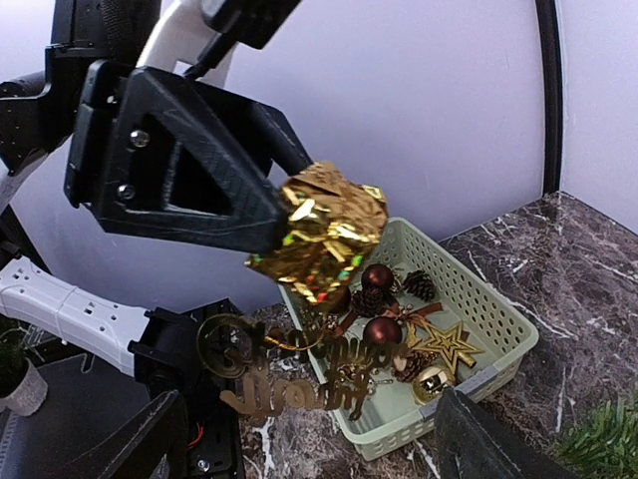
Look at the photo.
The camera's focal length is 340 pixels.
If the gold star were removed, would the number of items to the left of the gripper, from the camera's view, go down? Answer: No.
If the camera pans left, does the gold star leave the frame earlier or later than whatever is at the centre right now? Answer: Earlier.
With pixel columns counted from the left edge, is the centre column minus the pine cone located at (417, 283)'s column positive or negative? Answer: Negative.
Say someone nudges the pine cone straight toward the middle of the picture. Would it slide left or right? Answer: Left.
